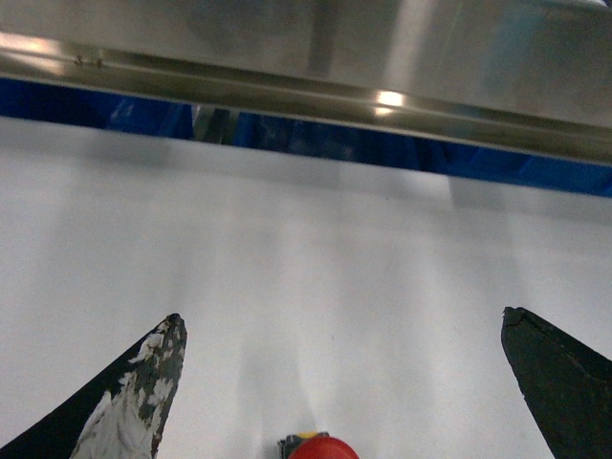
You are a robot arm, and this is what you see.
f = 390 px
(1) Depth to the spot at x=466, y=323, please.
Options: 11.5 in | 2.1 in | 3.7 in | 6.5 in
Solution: 11.5 in
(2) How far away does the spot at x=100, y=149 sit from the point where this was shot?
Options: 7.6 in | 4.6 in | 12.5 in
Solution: 12.5 in
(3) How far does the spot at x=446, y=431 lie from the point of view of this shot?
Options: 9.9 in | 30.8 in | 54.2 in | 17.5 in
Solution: 9.9 in
